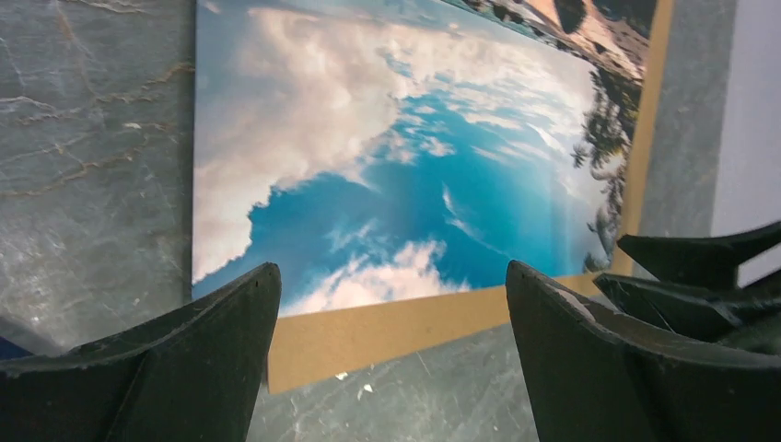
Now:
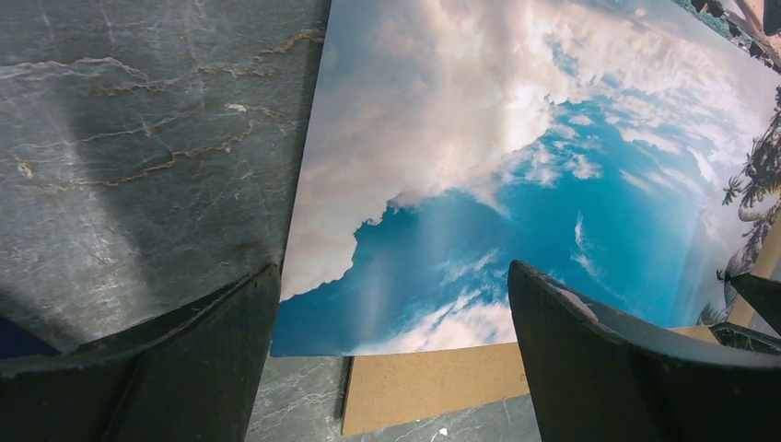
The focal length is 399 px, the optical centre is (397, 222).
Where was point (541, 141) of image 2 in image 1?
[393, 129]
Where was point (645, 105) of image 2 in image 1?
[479, 94]
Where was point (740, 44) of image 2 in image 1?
[546, 42]
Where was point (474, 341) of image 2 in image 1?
[373, 299]
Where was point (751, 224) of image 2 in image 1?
[606, 182]
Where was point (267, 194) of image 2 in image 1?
[168, 191]
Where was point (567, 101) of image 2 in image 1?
[409, 96]
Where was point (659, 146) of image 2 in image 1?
[502, 125]
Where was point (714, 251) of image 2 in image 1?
[579, 208]
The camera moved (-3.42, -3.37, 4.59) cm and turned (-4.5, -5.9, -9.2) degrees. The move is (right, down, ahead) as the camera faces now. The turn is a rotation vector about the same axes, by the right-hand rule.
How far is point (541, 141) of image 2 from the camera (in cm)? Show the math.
Match in image 1: (393, 129)
Lens distortion: small
Without the rotation = (393, 129) rotated by (4.5, 5.9, 9.2) degrees = (452, 99)
Disparity in x = 452 - 541 = -89 px
Pixels from centre = 452 - 397 = 55 px
Depth = (focal length · move right - pixels from centre · move ahead) / disparity = (399 · (-3.42) - 55 · 4.59) / (-89) = (-1364.58 - 252.45) / (-89) = -1617.03 / (-89) = 18.2 cm
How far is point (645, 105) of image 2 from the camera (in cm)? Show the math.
Match in image 1: (479, 94)
Lens distortion: small
Without the rotation = (479, 94) rotated by (4.5, 5.9, 9.2) degrees = (549, 73)
Disparity in x = 549 - 645 = -96 px
Pixels from centre = 549 - 397 = 152 px
Depth = (focal length · move right - pixels from centre · move ahead) / disparity = (399 · (-3.42) - 152 · 4.59) / (-96) = (-1364.58 - 697.68) / (-96) = -2062.26 / (-96) = 21.5 cm
